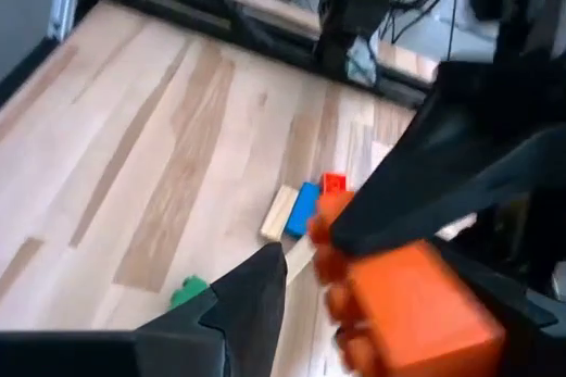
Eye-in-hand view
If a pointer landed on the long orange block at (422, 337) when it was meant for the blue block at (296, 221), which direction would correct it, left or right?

left

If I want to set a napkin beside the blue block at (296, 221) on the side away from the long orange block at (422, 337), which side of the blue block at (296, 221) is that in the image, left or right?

left

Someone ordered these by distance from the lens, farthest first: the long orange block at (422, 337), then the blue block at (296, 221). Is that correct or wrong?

wrong

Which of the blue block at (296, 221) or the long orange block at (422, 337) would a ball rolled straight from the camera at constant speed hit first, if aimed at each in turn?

the long orange block

